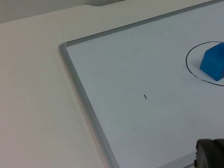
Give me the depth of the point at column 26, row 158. Approx. 41.0 centimeters
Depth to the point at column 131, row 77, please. Approx. 52.3 centimeters
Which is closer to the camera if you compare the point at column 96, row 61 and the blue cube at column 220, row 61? The blue cube at column 220, row 61
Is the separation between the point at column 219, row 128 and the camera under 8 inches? No
